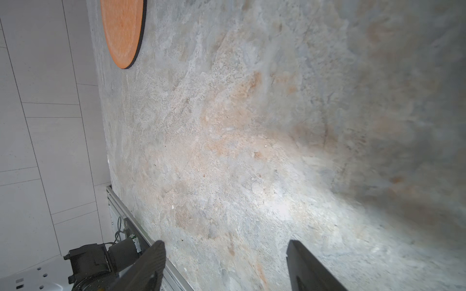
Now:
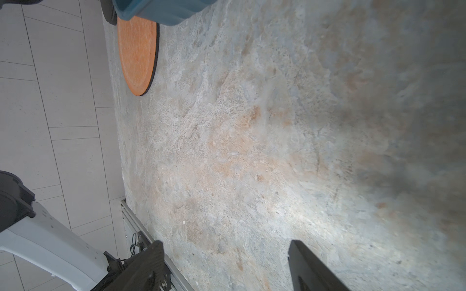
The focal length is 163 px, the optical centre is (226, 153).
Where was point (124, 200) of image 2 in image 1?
[109, 186]
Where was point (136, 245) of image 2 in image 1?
[122, 232]
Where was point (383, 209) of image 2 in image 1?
[399, 184]
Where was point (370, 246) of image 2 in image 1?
[380, 226]
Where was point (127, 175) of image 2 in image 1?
[113, 159]
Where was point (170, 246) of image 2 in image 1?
[157, 232]
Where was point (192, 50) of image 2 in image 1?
[184, 9]
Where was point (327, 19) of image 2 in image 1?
out of view
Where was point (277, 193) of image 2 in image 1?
[276, 171]
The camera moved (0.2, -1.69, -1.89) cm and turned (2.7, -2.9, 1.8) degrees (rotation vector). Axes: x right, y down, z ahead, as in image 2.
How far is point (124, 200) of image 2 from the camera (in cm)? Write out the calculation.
Match in image 1: (109, 186)
Lens distortion: small
Without the rotation = (109, 186) rotated by (-2.7, 2.9, -1.8) degrees = (121, 196)
Parallax in y = 196 − 200 = -4 px, too small to triangulate
Depth ≈ 70.3 cm
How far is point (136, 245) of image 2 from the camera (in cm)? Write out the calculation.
Match in image 1: (122, 232)
Lens distortion: small, but non-square pixels can throw off triangulation
Depth ≈ 53.6 cm
